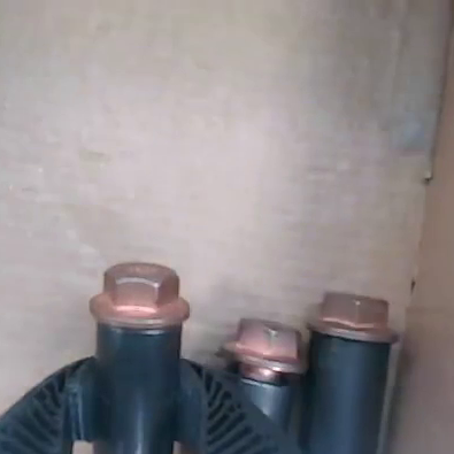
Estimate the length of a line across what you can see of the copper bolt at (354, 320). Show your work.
True size ≈ 1.1 cm
Edges: (352, 338), (359, 296)
Apparent size = sqrt((359 - 352)^2 + (338 - 296)^2) = 43 px
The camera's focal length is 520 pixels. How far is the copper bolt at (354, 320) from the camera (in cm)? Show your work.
Depth = focal length * true size / apparent size = 520 * 1.1 / 43 = 13.3 cm
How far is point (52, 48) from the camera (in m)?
0.149
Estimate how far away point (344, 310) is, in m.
0.129
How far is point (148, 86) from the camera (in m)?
0.146
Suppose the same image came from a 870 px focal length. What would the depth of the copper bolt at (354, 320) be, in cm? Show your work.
Depth = focal length * true size / apparent size = 870 * 1.1 / 43 = 22.3 cm
